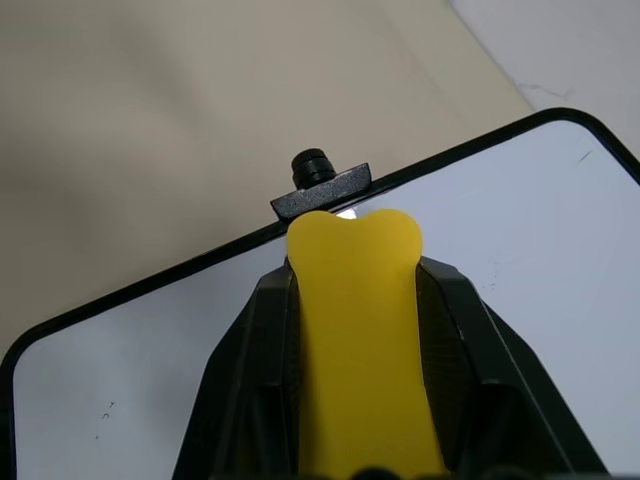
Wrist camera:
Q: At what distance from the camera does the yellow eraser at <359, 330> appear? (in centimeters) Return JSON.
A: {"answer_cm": 9}
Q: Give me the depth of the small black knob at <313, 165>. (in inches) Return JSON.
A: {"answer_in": 5}
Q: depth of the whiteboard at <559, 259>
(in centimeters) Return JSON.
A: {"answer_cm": 11}
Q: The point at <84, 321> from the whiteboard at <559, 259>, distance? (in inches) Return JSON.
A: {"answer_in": 5}
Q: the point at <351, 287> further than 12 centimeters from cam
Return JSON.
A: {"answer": false}
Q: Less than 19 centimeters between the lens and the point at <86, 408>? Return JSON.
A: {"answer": true}
